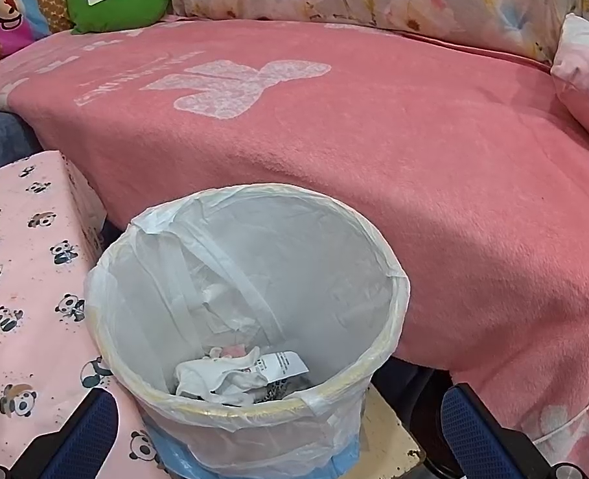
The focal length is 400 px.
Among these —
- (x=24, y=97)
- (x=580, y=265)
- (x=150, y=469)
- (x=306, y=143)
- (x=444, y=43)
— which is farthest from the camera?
(x=444, y=43)

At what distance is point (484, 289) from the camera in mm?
335

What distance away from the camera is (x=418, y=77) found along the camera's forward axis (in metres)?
0.598

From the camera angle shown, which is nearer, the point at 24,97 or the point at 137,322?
the point at 137,322

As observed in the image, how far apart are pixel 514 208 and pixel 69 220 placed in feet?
1.474

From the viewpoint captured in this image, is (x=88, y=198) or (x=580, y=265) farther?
(x=88, y=198)

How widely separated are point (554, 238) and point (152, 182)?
48.2 cm

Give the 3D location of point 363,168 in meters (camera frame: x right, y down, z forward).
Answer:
(0.066, -0.068, 0.378)

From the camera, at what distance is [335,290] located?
40.7cm

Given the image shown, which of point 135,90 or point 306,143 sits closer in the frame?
point 306,143

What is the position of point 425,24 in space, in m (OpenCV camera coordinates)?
(0.308, -0.513, 0.820)

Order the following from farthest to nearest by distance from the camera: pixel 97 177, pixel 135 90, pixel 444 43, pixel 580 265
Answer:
pixel 444 43 > pixel 97 177 > pixel 135 90 > pixel 580 265

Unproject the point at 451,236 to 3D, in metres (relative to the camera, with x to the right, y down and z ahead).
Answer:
(0.137, -0.005, 0.335)

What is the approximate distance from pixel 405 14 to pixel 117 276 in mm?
875

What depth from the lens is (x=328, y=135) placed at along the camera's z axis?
430mm

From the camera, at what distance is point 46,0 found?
0.928m

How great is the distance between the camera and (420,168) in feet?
1.256

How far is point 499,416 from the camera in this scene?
1.155ft

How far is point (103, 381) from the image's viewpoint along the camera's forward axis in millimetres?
235

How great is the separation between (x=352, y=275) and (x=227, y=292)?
0.144m

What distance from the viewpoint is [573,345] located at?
11.41 inches

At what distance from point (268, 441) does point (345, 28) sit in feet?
3.019

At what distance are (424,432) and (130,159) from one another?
563 millimetres
